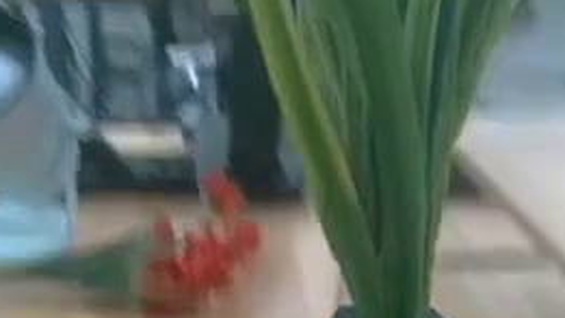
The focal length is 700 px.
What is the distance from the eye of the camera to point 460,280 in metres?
0.61

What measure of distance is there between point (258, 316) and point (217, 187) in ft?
0.60

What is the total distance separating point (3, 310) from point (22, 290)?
0.091ft

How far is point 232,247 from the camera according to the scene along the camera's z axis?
1.921 ft

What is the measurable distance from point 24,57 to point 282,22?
1.590ft

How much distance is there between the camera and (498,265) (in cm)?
63.9

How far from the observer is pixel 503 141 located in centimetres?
52.4

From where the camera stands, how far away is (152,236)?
533 mm

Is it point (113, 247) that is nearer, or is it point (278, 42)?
point (278, 42)

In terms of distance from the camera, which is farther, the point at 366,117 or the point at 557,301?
the point at 557,301

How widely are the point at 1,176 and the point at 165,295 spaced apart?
16.9cm

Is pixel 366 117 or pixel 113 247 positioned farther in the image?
pixel 113 247

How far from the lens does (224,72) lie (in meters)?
0.68

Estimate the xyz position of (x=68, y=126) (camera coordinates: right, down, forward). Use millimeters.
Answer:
(-176, -26, 584)

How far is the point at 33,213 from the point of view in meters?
0.64

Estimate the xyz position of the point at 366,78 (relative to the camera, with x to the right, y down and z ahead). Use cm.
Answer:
(1.1, -1.0, 9.0)

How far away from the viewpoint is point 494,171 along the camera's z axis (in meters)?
0.47

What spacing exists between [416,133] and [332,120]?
11 millimetres

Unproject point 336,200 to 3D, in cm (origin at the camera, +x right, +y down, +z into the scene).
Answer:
(0.7, 0.6, 9.4)

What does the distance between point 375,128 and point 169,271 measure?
0.43 m

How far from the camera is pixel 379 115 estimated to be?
3.56 inches
